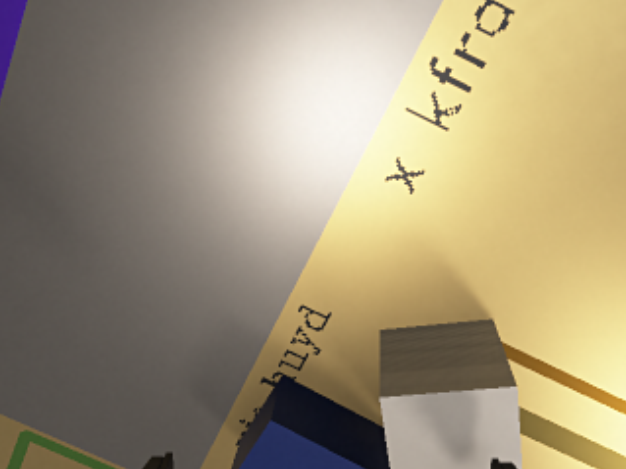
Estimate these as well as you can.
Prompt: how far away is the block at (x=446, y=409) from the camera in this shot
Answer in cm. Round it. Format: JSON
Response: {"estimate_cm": 14}

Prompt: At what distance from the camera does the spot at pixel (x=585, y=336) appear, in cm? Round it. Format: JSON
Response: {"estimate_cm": 16}

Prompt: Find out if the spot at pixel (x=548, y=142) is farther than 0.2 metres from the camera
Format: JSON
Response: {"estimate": false}

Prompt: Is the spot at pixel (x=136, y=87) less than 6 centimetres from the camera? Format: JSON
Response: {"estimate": false}

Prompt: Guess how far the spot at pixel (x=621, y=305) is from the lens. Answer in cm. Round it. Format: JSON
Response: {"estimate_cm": 15}

